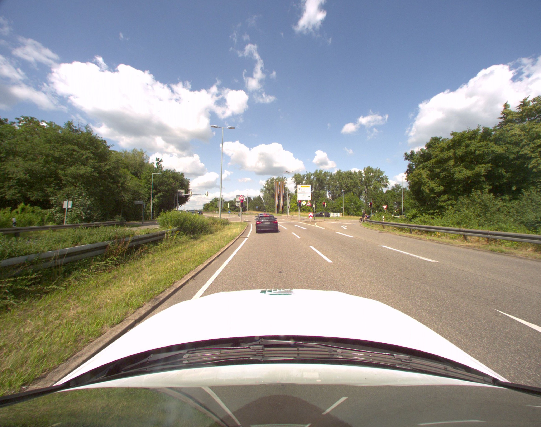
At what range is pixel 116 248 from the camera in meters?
4.97

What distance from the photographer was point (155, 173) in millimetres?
36879

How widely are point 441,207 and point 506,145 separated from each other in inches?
316

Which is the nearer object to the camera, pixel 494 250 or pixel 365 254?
pixel 365 254

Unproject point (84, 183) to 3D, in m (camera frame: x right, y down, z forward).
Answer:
(-19.43, -2.92, 20.67)

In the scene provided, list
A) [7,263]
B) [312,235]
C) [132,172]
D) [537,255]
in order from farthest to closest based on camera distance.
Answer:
[132,172], [312,235], [537,255], [7,263]

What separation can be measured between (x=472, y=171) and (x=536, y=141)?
4791 mm

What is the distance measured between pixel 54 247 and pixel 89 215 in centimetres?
2018

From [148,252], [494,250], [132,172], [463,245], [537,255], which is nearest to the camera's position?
[148,252]

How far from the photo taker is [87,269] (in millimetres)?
4314

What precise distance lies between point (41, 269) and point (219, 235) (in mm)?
8851

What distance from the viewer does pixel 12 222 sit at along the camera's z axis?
14873 mm

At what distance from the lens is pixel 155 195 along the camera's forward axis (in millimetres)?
39907

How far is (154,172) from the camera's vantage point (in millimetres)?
39766

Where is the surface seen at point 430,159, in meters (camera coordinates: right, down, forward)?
(20.87, -6.98, 27.08)

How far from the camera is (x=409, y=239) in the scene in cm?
1168

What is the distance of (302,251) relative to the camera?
7.98 metres

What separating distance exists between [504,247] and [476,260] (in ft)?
10.4

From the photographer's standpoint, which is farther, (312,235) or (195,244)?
(312,235)

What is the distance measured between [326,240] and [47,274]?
1012cm

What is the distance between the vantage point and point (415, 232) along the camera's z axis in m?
13.9

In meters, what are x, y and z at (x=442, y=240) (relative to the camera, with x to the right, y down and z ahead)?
(8.73, 1.47, 10.51)

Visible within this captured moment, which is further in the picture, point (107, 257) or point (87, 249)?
point (107, 257)
